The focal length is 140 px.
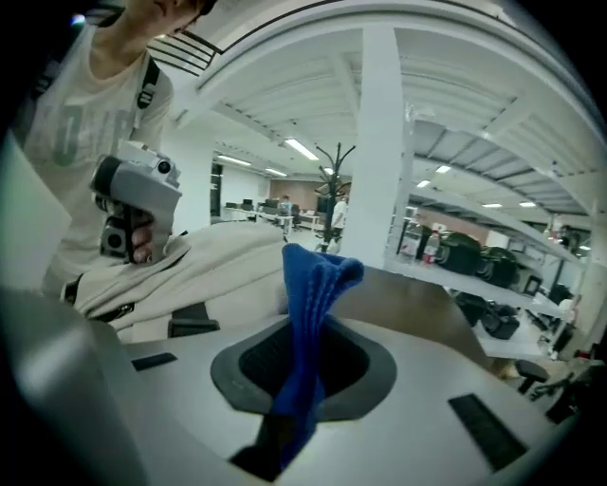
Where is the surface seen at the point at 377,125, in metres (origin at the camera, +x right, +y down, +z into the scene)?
(0.336, -0.560, 0.525)

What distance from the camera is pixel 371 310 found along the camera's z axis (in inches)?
11.89

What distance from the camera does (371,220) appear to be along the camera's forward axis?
25.27 inches

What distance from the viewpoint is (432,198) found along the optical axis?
21.59 inches

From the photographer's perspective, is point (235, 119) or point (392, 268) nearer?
point (392, 268)

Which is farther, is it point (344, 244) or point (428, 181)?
point (428, 181)

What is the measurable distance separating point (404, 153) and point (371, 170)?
19.6cm

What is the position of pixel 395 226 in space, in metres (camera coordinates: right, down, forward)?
(0.431, -0.083, 0.629)

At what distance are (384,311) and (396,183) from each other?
549mm

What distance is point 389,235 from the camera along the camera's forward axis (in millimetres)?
631

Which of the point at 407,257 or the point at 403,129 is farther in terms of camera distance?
the point at 407,257

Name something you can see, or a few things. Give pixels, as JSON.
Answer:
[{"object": "cloth", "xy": [308, 312]}, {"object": "backpack", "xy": [219, 266]}]

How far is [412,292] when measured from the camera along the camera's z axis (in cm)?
37.9

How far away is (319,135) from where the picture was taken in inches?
106.39

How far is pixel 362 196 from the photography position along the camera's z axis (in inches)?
25.01

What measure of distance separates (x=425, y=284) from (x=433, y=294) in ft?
0.234

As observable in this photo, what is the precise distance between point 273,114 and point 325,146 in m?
1.587

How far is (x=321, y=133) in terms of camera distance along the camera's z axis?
2590 millimetres
